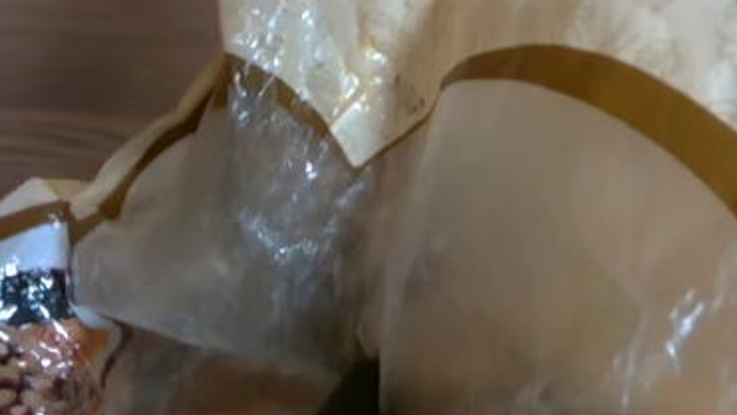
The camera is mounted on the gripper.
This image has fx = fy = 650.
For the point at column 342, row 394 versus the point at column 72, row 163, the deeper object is the point at column 72, row 163.
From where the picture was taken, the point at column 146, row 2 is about 33.4 cm away.
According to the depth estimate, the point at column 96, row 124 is 34.4 cm from the camera.
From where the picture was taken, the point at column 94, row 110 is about 34.3 cm away.
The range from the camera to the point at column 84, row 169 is 34.9 cm.
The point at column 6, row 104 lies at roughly 33.6 cm from the camera.
